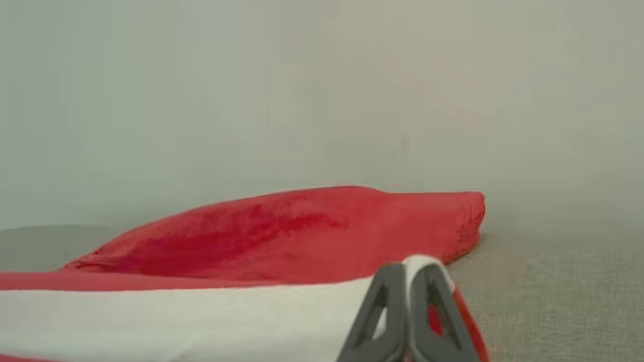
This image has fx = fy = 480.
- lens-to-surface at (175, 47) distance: 22.2 in
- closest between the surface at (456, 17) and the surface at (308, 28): The surface at (456, 17)
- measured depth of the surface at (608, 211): 17.0 in
